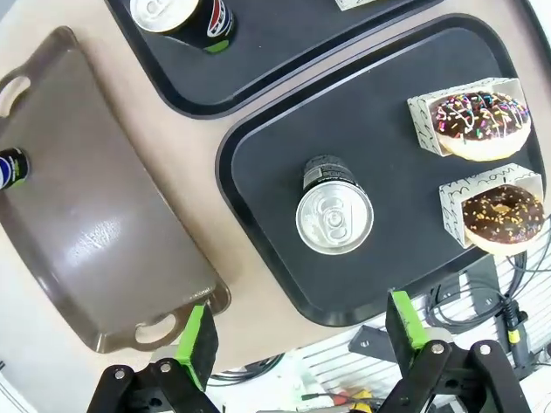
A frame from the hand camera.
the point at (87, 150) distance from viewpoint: 326 millimeters
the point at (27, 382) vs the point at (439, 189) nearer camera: The point at (439, 189)
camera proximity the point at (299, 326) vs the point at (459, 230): The point at (459, 230)
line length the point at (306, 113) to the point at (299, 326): 261 millimeters
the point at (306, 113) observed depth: 300 millimeters
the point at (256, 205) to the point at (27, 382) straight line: 822 millimeters
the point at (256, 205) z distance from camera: 335 millimeters
